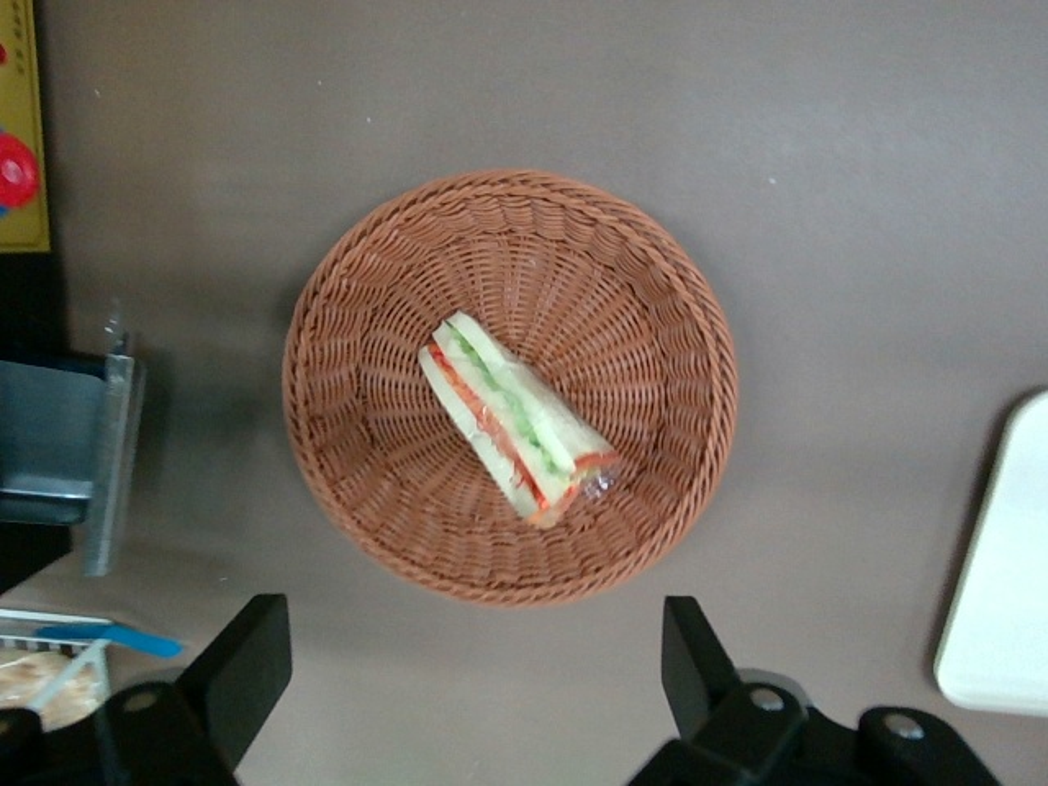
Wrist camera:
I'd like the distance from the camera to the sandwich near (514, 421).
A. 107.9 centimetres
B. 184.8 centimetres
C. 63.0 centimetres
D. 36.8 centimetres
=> D. 36.8 centimetres
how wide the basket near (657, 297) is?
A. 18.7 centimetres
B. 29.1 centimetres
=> B. 29.1 centimetres
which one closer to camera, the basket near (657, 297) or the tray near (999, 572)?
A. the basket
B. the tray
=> A. the basket
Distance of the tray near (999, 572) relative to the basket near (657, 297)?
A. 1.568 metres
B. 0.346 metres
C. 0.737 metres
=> B. 0.346 metres
